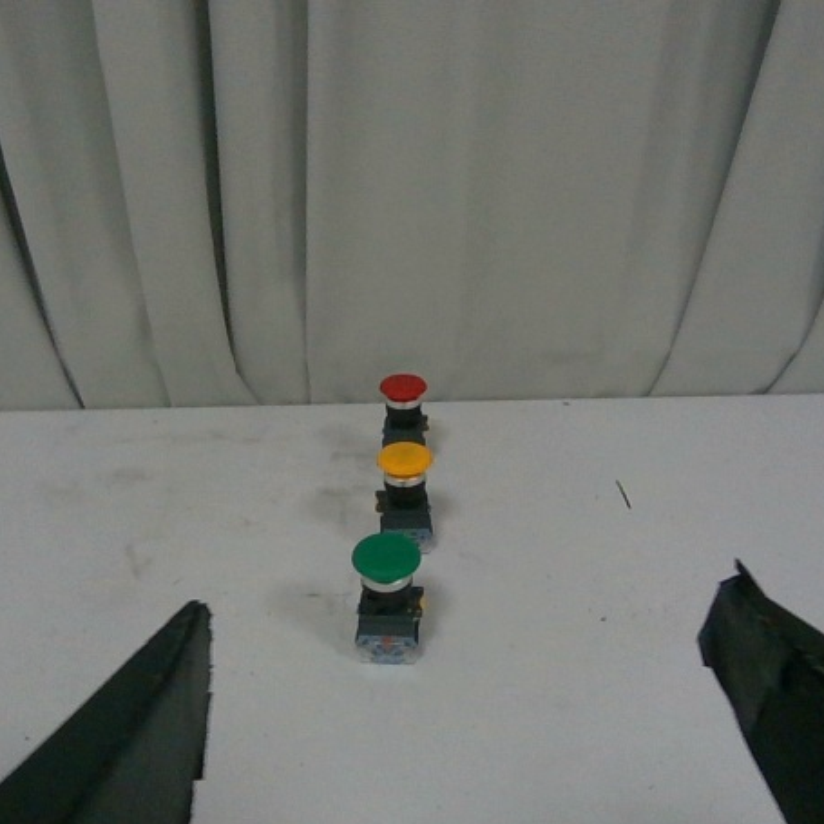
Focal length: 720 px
Operator: The yellow button at (404, 486) is how far from the camera?
a: 48cm
b: 23cm
c: 11cm
Robot: a
